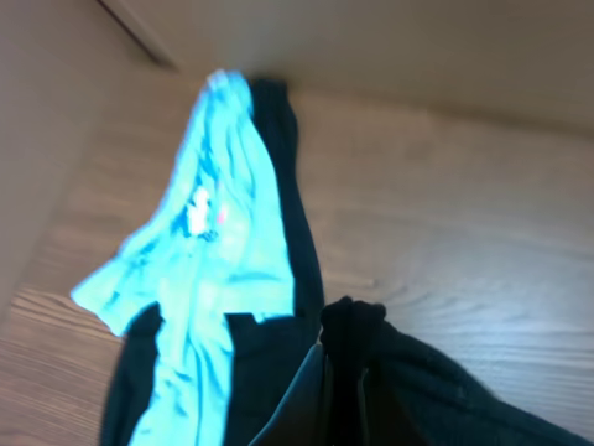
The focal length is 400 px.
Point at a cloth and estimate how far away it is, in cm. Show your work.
Pixel: (201, 264)
Endpoints: (136, 233), (288, 315)
Apparent span = √((288 - 136)² + (315 - 233)²) = 173 px
Real span ≈ 21.4 cm
Distance from the camera = focal length · real span / apparent span = 400 · 21.4 / 173 = 49.5 cm
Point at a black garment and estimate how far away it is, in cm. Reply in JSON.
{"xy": [271, 342], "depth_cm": 46.6}
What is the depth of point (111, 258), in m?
0.544
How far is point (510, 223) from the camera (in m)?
0.508
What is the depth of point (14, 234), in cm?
52.6
